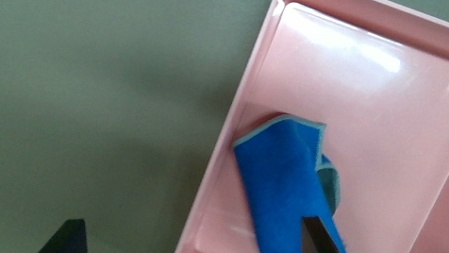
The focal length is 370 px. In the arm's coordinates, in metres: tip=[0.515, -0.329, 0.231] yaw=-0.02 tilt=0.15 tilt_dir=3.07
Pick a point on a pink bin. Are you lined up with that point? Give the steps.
Pink bin: pixel (405, 98)
Spot straight below the gripper: (238, 124)
Offset right in the picture ≈ 0.169 m
Offset up in the picture ≈ 0.024 m
Picture right, in the arm's axes = (cos(yaw), sin(yaw)) = (cos(-0.02), sin(-0.02)) = (1.000, -0.020)
Picture up, in the arm's axes = (-sin(yaw), cos(yaw)) = (0.020, 1.000)
Move = offset right · picture right + offset up · picture up = 0.169 · (1.000, -0.020) + 0.024 · (0.020, 1.000) = (0.169, 0.021) m
Target = tip + move = (0.515, -0.329) + (0.169, 0.021) = (0.684, -0.308) m
Length of the move = √(0.169² + 0.021²) = 0.170 m
Lined up (within 0.02 m)? 0.170 ≥ 0.02, so no
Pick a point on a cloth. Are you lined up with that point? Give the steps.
Cloth: pixel (277, 210)
Spot straight below the gripper: (238, 124)
Offset right in the picture ≈ 0.040 m
Offset up in the picture ≈ -0.081 m
Picture right, in the arm's axes = (cos(yaw), sin(yaw)) = (cos(-0.02), sin(-0.02)) = (1.000, -0.020)
Picture up, in the arm's axes = (-sin(yaw), cos(yaw)) = (0.020, 1.000)
Move = offset right · picture right + offset up · picture up = 0.040 · (1.000, -0.020) + (-0.081) · (0.020, 1.000) = (0.038, -0.082) m
Target = tip + move = (0.515, -0.329) + (0.038, -0.082) = (0.553, -0.411) m
Length of the move = √(0.038² + (-0.082)²) = 0.090 m
Lined up (within 0.02 m)? 0.090 ≥ 0.02, so no
